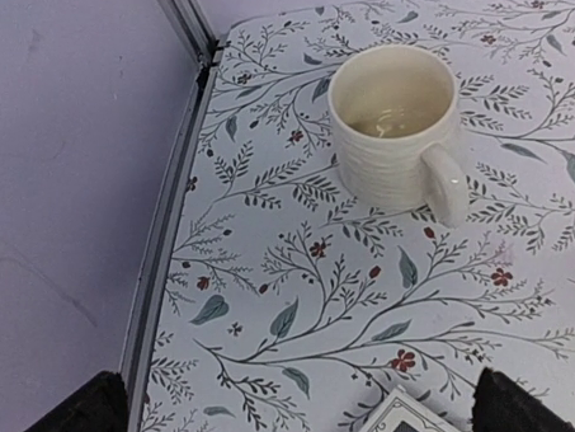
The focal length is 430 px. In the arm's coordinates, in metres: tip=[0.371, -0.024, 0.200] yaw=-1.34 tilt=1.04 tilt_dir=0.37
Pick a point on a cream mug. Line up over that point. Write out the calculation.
Cream mug: at (394, 94)
Spot straight below the gripper: (366, 418)
Error right in the picture: about 0.042 m
Error up in the picture: about 0.232 m
Picture right, in the arm's axes = (cos(yaw), sin(yaw)) = (cos(-1.34), sin(-1.34)) = (0.229, -0.973)
Picture up, in the arm's axes = (-sin(yaw), cos(yaw)) = (0.973, 0.229)
Move = error right * picture right + error up * picture up = 0.042 * (0.229, -0.973) + 0.232 * (0.973, 0.229) = (0.235, 0.012) m
New position = tip + move = (0.371, -0.024) + (0.235, 0.012) = (0.606, -0.012) m
Distance to move = sqrt(0.235^2 + 0.012^2) = 0.235 m
Lined up before moving (within 0.02 m)? 0.235 >= 0.02, so no
